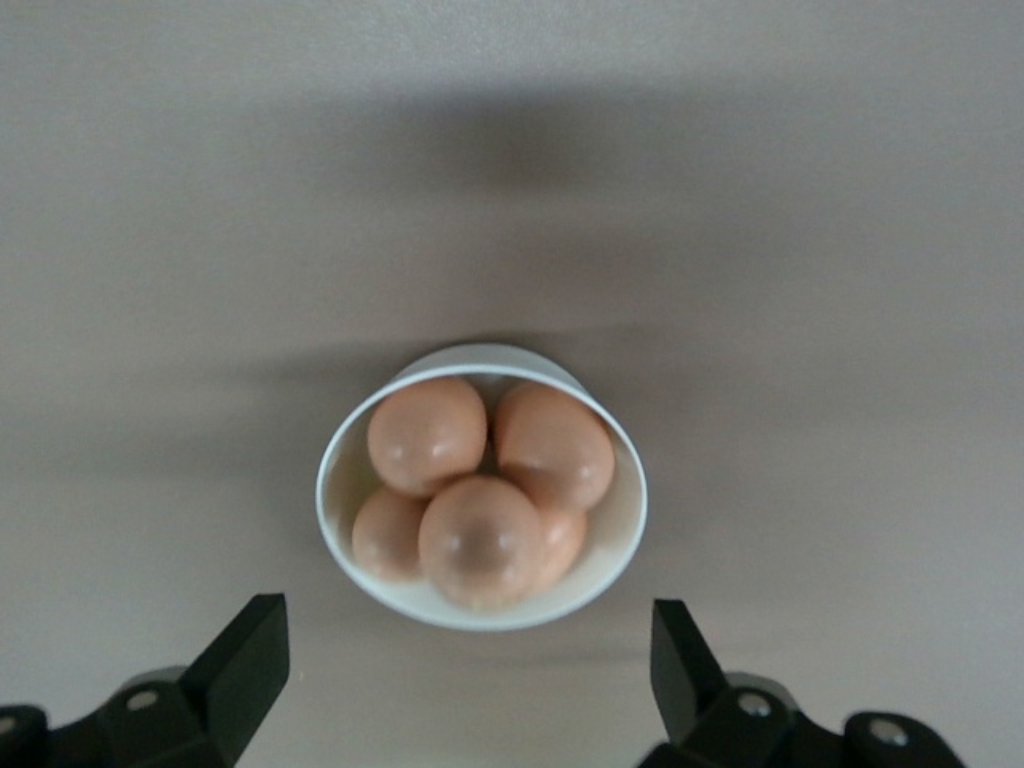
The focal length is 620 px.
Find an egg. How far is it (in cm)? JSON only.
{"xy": [428, 428], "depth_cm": 20.9}
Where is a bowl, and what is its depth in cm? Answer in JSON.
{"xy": [492, 367], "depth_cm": 21.3}
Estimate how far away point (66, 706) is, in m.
0.342
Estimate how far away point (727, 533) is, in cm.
29.2
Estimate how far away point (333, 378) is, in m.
0.250
